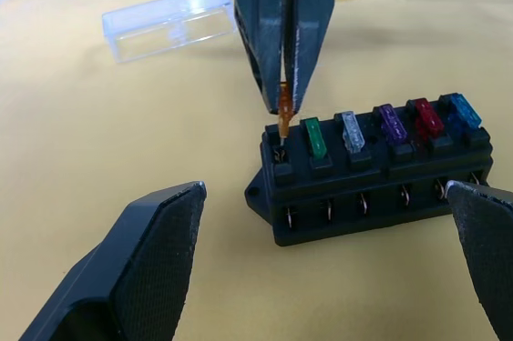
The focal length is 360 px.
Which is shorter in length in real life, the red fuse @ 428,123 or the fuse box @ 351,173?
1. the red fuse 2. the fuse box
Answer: 1
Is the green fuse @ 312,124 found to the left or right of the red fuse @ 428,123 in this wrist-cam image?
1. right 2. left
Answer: 2
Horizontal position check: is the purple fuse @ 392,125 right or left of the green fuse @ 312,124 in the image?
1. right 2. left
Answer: 1
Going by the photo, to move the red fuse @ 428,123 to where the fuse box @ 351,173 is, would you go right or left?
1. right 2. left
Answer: 2
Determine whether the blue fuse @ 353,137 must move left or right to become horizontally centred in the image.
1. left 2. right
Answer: 1
